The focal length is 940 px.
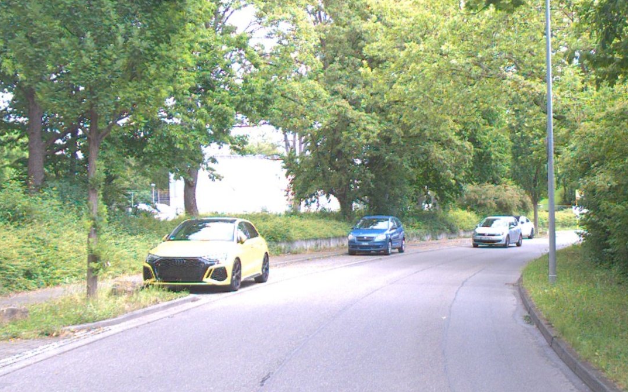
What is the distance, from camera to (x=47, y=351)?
1082 centimetres

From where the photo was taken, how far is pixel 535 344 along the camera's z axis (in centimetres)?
1160

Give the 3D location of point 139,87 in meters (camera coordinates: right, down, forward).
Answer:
(-2.67, -1.59, 14.79)

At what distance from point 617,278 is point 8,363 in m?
14.9

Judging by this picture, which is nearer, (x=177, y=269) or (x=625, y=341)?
(x=625, y=341)

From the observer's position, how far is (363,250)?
3650cm

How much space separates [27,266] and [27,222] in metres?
2.80

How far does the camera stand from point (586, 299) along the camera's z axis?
15.1 metres

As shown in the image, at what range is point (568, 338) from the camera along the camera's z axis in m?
11.2

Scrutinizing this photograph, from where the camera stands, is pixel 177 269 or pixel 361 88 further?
pixel 361 88

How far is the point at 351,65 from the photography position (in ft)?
140

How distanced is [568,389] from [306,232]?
29040mm

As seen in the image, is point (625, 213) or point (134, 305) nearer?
point (134, 305)

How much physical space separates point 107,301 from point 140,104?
2.97 meters

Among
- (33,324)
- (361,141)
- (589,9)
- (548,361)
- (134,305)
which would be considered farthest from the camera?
(361,141)

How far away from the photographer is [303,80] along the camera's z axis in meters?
42.7

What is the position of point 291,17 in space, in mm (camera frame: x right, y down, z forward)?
(-769, -5968, 33524)

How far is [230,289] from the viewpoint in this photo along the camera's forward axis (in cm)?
1904

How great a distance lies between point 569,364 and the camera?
9938 millimetres

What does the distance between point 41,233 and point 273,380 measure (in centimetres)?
1382

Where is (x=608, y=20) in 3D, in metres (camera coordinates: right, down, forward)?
(2.67, -1.52, 8.46)

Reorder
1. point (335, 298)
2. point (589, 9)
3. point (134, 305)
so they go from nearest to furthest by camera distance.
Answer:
point (589, 9) < point (134, 305) < point (335, 298)

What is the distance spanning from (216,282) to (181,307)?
8.22ft
